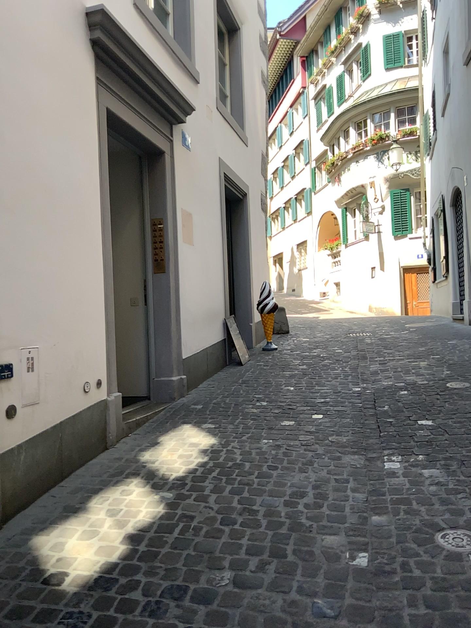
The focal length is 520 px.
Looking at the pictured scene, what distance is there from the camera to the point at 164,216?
4.88 metres

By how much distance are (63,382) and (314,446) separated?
5.25 feet

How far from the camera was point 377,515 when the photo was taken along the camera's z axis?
8.01ft

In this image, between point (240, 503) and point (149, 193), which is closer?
point (240, 503)

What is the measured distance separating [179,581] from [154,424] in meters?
2.06

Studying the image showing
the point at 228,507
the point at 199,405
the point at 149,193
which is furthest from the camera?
the point at 149,193

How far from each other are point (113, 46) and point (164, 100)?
954mm

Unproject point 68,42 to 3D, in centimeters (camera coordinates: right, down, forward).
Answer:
(-104, -168, 324)

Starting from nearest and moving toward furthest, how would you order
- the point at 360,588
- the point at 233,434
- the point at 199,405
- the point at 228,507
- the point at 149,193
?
the point at 360,588 → the point at 228,507 → the point at 233,434 → the point at 199,405 → the point at 149,193

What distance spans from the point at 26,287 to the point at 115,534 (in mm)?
1329

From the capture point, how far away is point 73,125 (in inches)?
130

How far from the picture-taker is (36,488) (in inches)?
109

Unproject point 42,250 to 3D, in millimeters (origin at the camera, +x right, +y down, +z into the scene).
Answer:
(-1077, -342, 2889)

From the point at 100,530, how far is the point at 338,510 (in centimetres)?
112

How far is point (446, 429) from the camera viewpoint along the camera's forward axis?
3.44m

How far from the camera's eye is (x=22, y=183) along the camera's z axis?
2750 mm

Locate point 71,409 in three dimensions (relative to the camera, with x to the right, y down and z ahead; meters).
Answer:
(-1.00, 0.59, 3.15)

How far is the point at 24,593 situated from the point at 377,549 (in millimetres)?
1402

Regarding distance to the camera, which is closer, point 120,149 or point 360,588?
point 360,588

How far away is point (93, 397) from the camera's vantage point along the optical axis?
3.43 meters

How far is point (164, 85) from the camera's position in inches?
180

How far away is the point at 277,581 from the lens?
6.50 ft

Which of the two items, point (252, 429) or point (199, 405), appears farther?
point (199, 405)
